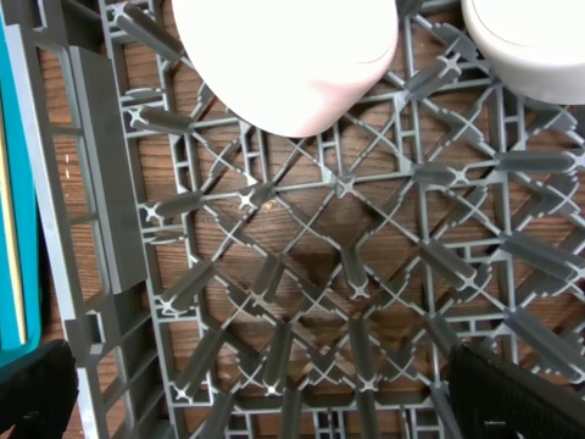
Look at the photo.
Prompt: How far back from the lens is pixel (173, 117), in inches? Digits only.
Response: 9

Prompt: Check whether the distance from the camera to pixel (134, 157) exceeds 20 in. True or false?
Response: false

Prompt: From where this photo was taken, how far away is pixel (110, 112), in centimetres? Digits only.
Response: 26

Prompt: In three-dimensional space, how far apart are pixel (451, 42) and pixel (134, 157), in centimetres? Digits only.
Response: 23

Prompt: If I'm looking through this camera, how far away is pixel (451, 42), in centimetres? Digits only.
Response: 25

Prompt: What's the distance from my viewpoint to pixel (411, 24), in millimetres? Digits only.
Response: 264

